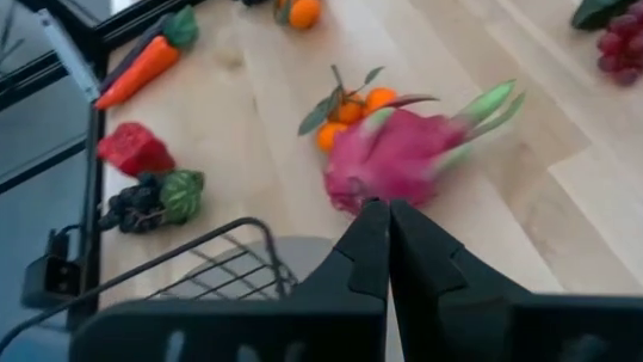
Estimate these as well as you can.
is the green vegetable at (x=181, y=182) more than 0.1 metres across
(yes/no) no
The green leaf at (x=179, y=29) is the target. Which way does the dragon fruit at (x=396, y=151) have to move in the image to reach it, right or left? left
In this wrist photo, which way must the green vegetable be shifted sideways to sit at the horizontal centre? right
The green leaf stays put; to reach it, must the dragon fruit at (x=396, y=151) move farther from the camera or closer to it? farther
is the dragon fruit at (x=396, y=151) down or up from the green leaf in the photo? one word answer down
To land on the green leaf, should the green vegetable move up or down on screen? up
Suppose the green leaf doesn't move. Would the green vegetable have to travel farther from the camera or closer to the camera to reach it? farther
